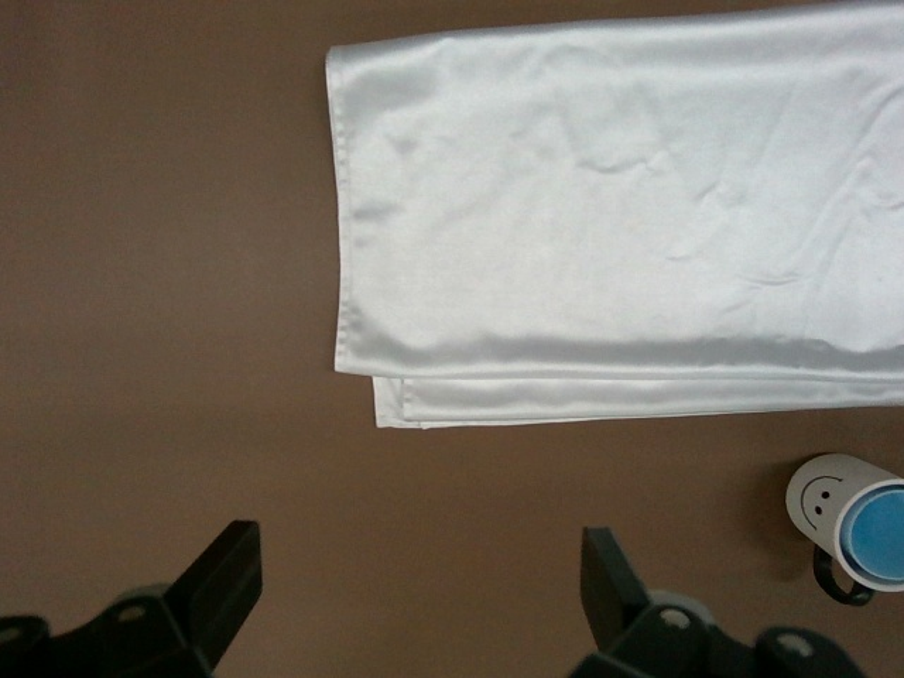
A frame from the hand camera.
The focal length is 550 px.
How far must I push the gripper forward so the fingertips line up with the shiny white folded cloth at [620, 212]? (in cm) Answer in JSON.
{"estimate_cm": 35.5}

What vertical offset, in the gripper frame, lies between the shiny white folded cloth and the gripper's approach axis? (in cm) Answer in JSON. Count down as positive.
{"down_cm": -15.4}

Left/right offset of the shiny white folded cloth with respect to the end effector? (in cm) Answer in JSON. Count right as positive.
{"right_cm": 16.1}

